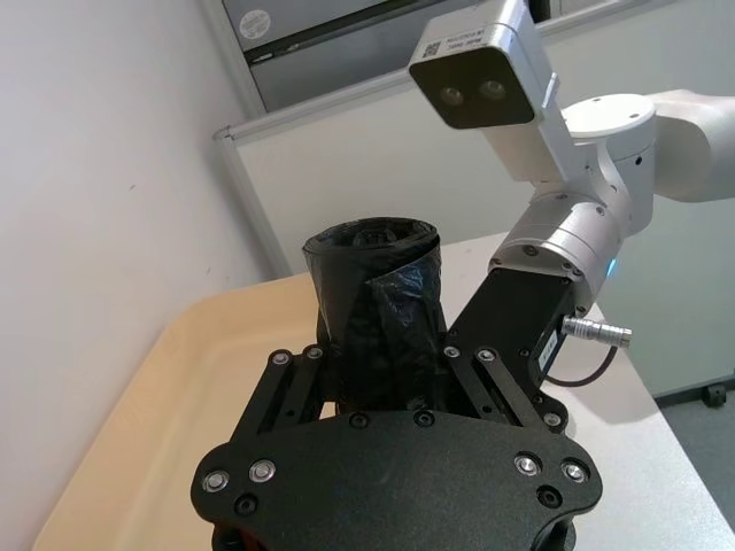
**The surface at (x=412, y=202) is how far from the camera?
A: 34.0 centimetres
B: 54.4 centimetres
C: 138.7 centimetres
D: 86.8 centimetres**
D

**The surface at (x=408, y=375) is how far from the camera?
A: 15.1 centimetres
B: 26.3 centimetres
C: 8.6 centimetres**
A

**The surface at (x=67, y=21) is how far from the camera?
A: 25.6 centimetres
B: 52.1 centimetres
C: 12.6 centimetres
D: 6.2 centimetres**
B

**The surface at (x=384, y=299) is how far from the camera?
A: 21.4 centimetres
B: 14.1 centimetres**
B

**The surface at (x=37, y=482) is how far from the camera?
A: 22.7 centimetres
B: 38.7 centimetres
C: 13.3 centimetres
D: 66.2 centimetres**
B

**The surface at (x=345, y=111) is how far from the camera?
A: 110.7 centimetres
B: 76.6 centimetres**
B

